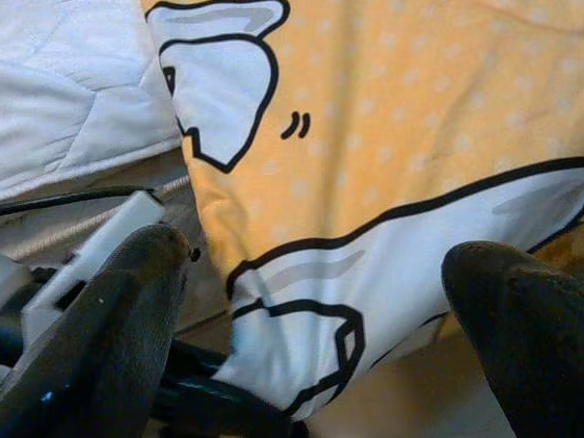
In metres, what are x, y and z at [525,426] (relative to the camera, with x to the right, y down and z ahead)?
(0.042, 0.037, 0.077)

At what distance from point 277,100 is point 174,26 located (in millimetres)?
120

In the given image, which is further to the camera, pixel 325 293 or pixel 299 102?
pixel 299 102

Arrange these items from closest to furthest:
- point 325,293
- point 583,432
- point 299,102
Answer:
point 583,432 → point 325,293 → point 299,102

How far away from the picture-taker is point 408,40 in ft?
0.837

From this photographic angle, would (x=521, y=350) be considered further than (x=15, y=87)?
No

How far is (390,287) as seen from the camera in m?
0.212

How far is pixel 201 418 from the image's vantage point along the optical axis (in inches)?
7.46

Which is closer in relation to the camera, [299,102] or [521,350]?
[521,350]

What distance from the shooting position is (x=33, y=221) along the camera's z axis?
35.4cm

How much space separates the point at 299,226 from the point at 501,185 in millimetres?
104

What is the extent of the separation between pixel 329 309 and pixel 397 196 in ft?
0.225

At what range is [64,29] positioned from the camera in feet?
1.152

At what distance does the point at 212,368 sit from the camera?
19.5cm

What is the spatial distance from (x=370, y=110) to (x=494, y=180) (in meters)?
0.077

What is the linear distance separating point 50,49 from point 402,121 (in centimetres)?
29.2

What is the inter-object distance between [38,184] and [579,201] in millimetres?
373

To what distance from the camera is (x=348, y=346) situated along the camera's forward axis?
0.208 m

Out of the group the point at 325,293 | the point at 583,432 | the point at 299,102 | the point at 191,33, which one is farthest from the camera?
the point at 191,33

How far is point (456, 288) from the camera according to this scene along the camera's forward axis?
0.098 meters

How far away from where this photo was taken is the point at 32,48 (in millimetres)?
349

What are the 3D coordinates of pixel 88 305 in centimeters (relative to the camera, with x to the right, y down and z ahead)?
(-3.2, 1.4, 6.7)

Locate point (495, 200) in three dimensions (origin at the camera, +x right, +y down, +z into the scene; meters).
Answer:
(0.102, -0.009, 0.214)
